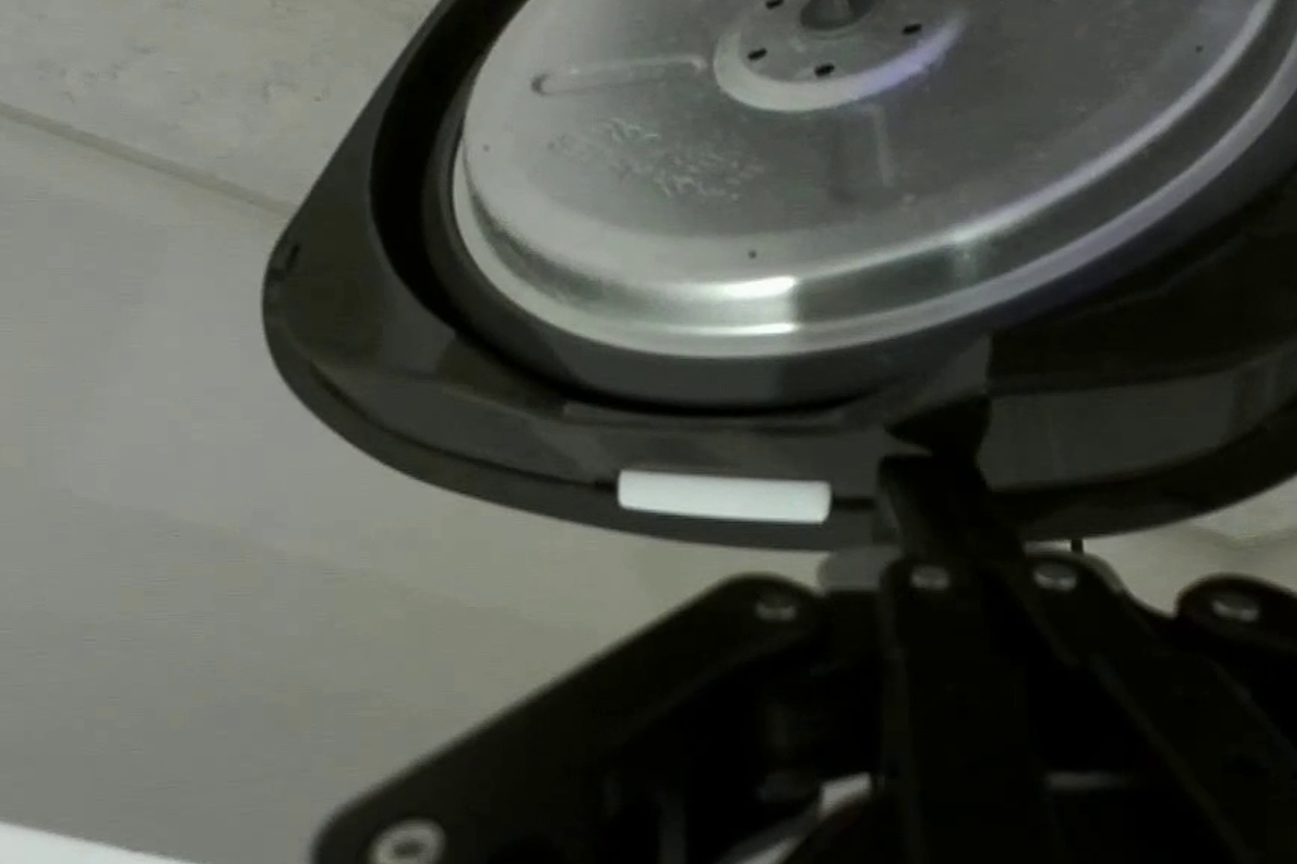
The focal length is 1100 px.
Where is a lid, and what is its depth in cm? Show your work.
Pixel: (867, 88)
Opposite edges: (466, 114), (1276, 114)
Size in pixels = 1276 − 466 = 810 px
True size ≈ 16.3 cm
Distance from the camera = focal length × true size ÷ size in pixels = 1100 × 16.3 ÷ 810 = 22.1 cm
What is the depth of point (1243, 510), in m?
0.803
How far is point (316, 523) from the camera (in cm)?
61.3
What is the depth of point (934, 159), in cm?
19.1
